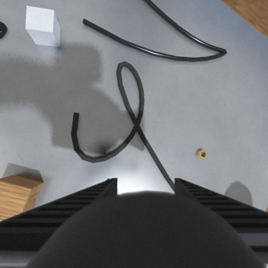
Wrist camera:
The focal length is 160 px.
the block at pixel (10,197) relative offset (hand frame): left by 134 millimetres; down by 17 millimetres; forward by 19 millimetres
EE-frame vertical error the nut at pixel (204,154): up by 11 millimetres
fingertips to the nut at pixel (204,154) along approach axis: 110 millimetres
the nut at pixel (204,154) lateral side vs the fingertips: right
